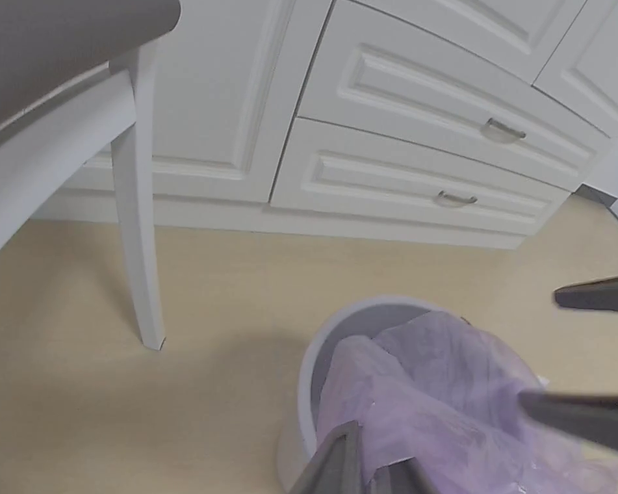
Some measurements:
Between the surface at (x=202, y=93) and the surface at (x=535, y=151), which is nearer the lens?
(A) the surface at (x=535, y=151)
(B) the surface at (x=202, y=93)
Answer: (B)
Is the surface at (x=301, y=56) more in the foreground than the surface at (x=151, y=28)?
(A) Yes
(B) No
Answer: (B)
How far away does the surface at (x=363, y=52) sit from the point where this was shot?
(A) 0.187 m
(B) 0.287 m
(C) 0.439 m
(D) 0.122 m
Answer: (C)
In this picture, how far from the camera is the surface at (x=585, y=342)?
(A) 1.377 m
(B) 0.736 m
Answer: (B)
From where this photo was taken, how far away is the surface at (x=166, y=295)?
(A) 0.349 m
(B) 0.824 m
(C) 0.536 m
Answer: (C)
